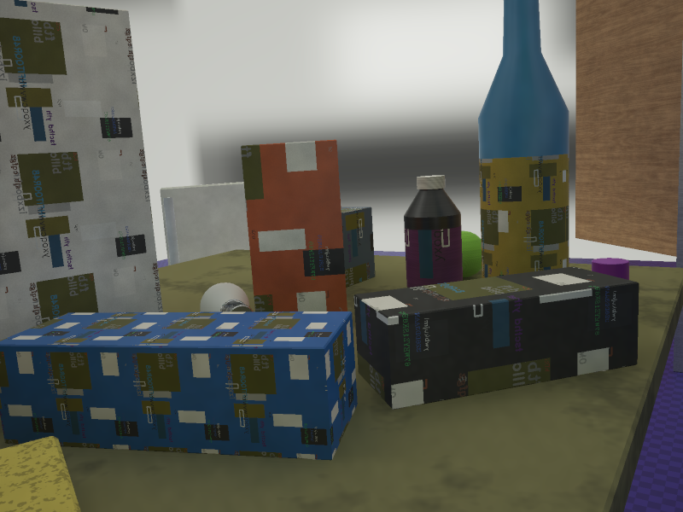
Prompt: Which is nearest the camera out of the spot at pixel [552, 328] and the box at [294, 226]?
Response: The spot at pixel [552, 328], it seems.

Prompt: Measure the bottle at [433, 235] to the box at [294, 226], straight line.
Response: That's roughly 0.15 meters.

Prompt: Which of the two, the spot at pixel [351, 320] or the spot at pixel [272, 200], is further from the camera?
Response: I'd go with the spot at pixel [272, 200].

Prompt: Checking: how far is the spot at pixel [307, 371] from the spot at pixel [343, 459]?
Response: I'd say 0.05 meters.

